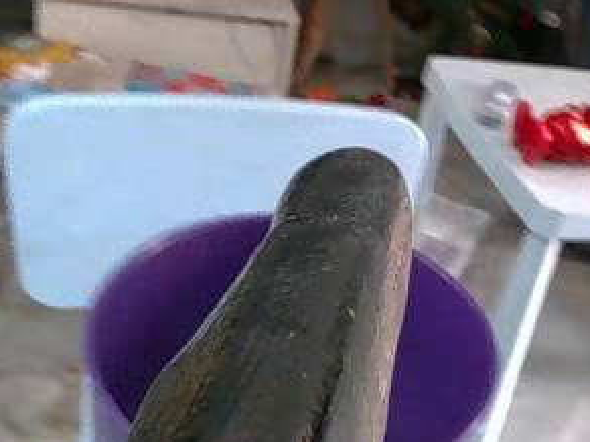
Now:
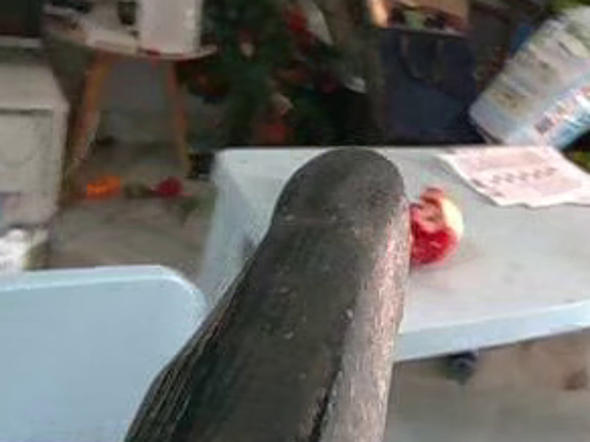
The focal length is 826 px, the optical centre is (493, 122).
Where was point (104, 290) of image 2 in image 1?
[351, 125]
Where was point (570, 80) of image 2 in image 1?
out of view
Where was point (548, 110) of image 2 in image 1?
out of view
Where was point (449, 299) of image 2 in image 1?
out of view
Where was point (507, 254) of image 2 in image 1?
out of view
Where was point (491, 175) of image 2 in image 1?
out of view
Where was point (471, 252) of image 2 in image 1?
out of view
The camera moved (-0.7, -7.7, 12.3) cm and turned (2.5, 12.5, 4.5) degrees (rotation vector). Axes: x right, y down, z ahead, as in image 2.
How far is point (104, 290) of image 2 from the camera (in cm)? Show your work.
Same point in image 1: (351, 125)
Lens distortion: small
With the camera's turn undone = (351, 125) rotated by (-2.5, -12.5, -4.5) degrees = (157, 182)
Parallax in y = 182 - 290 = -108 px
Pixels from centre = 182 - 122 = 60 px
Depth = (focal length × move down - pixels from centre × move ahead) / parallax = (826 × (-7.7) - 60 × 12.3) / (-108) = (-6360.2 - 738) / (-108) = -7098.2 / (-108) = 65.7 cm
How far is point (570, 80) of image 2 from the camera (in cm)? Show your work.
Same point in image 1: out of view, so can't triangulate
Depth by eye ≈ 179.4 cm
